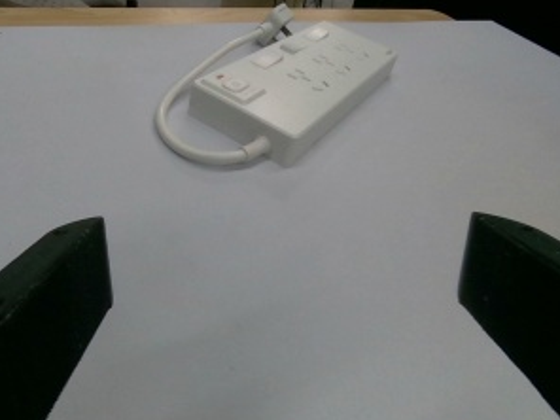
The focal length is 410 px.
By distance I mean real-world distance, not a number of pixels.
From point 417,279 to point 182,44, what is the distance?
11.31 inches

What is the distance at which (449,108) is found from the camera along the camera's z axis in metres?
0.405

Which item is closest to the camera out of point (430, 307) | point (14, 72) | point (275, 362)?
point (275, 362)

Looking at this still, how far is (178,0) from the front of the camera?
7.048ft

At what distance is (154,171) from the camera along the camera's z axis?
24.0 centimetres

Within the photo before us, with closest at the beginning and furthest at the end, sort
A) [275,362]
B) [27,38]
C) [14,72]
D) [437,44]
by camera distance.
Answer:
[275,362], [14,72], [27,38], [437,44]

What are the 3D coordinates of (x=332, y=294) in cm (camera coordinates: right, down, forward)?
(2.5, 4.2, 20.9)

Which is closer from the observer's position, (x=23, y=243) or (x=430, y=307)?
(x=23, y=243)

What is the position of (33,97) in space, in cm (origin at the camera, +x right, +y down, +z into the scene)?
(-16.7, -7.6, 26.1)

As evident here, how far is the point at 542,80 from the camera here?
0.536 m

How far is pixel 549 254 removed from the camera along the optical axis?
3.15 inches

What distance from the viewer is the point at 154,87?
0.307m

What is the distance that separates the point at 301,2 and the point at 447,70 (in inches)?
54.65

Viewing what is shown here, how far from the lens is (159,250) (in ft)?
0.656

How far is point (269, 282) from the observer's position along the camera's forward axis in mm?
204

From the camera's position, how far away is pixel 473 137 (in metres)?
0.375

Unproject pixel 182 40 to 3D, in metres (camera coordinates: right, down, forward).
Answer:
(-0.091, -0.158, 0.374)

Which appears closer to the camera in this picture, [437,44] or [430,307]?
[430,307]

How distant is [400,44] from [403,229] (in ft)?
1.093

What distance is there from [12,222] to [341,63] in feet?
0.929

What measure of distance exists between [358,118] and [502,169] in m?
0.120

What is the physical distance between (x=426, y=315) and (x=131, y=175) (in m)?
0.178

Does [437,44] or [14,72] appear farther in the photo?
[437,44]
